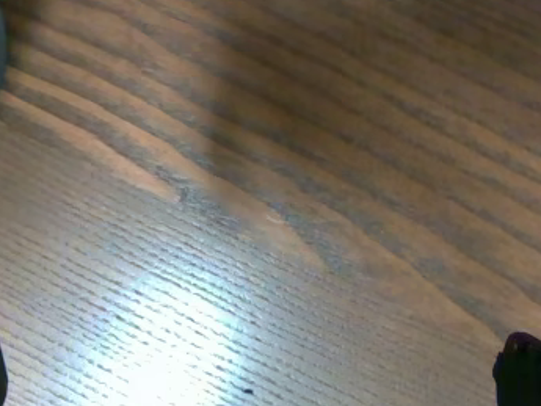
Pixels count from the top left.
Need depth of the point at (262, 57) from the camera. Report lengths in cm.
19.0 cm
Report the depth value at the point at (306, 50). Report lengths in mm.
189 mm
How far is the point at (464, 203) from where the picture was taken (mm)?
191 mm
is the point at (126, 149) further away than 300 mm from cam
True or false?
false
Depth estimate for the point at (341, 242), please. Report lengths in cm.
19.5 cm
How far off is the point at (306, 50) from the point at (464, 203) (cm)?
8.1 cm
